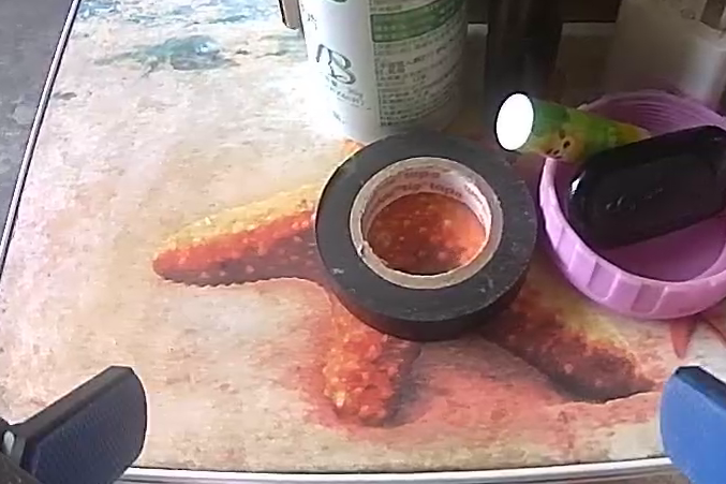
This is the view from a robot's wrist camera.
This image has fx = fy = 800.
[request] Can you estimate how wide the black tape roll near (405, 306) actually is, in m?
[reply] Close to 0.072 m.
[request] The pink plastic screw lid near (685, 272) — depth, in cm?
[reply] Depth: 25.8 cm.
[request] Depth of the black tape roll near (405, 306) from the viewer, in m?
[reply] About 0.247 m.
